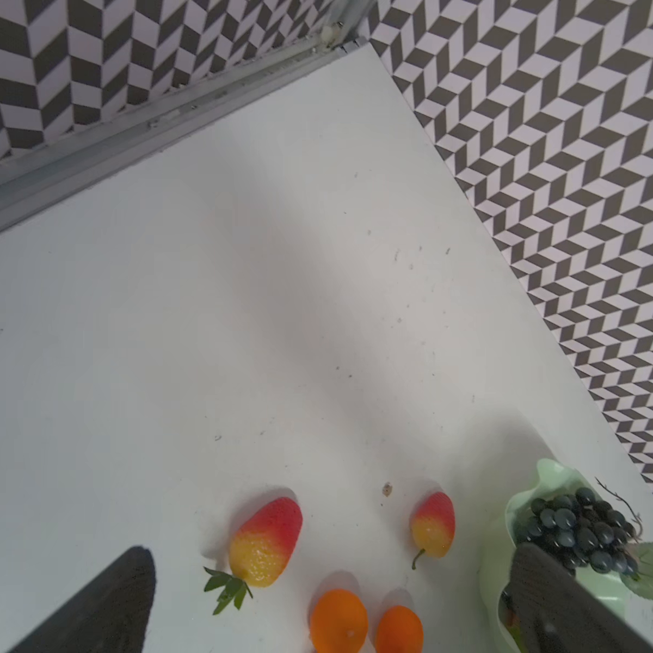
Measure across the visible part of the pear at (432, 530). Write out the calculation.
Physical size ≈ 4.1 cm
Opposite edges: (411, 531), (454, 529)
Size in pixels = √((454 − 411)² + (531 − 529)²) = 43 px
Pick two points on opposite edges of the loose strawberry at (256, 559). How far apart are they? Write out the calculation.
Physical size ≈ 4.0 cm
Opposite edges: (231, 538), (277, 577)
Size in pixels = √((277 − 231)² + (577 − 538)²) = 60 px
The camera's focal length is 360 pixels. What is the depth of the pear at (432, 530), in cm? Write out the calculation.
Distance from the camera = focal length × physical size / size in pixels = 360 × 4.1 / 43 = 34.3 cm
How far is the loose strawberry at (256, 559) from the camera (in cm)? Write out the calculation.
Distance from the camera = focal length × physical size / size in pixels = 360 × 4.0 / 60 = 24.0 cm
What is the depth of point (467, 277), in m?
0.474
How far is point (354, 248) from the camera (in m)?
0.384
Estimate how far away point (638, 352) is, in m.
0.511
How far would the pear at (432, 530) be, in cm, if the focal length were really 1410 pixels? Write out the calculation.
Distance from the camera = focal length × physical size / size in pixels = 1410 × 4.1 / 43 = 134.4 cm
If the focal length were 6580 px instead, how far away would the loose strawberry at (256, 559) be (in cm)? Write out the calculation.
Distance from the camera = focal length × physical size / size in pixels = 6580 × 4.0 / 60 = 438.7 cm
